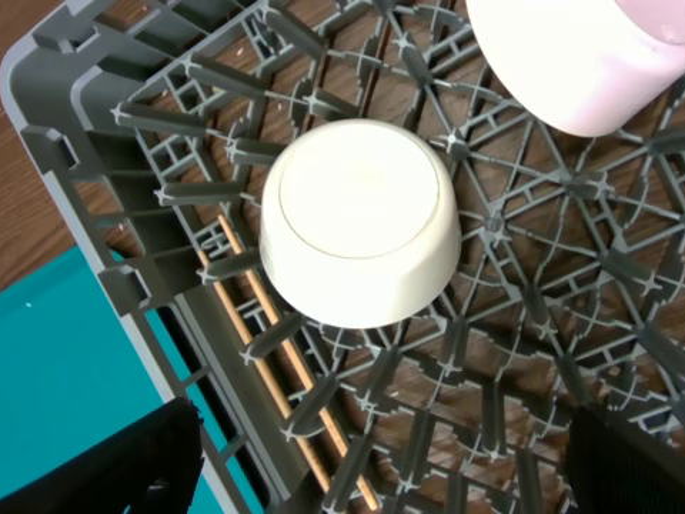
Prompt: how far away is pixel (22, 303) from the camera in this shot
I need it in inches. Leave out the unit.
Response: 17.3

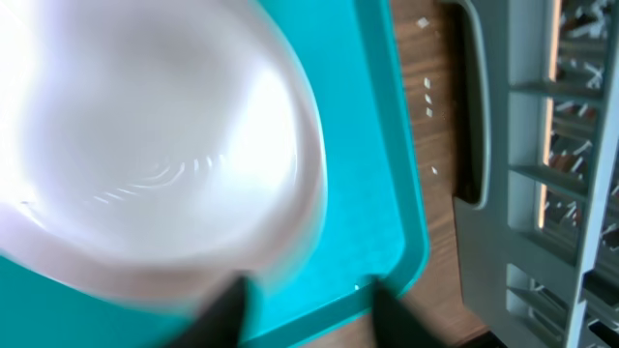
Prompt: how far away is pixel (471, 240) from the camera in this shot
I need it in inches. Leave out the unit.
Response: 10.5

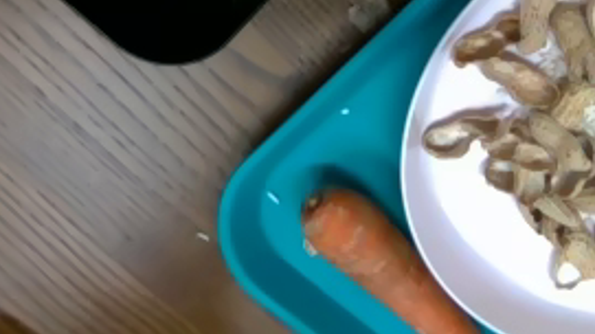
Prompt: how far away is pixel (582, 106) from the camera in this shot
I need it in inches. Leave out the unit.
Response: 9.5

